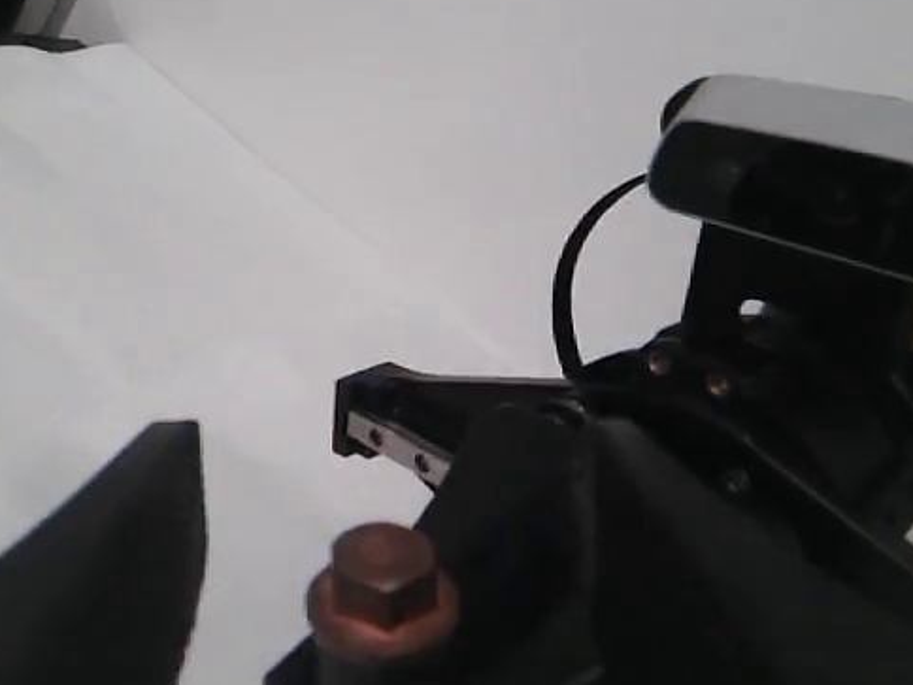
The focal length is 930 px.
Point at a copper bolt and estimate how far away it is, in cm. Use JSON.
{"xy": [381, 604], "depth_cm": 11.8}
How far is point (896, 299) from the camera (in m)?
0.173
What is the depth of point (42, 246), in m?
0.477
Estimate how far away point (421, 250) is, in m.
0.754
